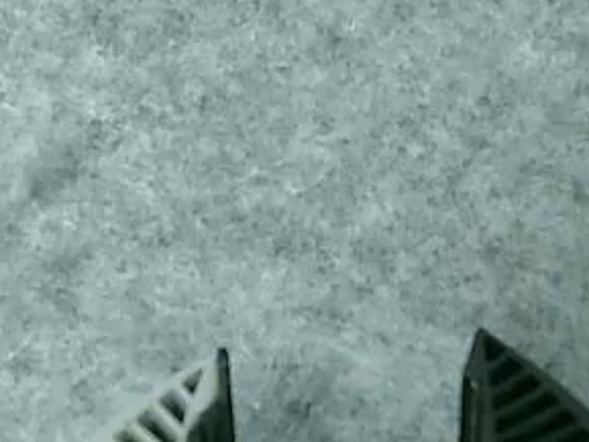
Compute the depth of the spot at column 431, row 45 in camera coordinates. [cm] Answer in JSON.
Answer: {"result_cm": 18.2}
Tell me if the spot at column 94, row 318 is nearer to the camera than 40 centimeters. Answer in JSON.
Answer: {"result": true}
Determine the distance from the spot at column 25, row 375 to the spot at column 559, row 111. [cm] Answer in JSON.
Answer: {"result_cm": 11.4}
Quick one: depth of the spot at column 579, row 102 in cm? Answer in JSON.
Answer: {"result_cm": 18.3}
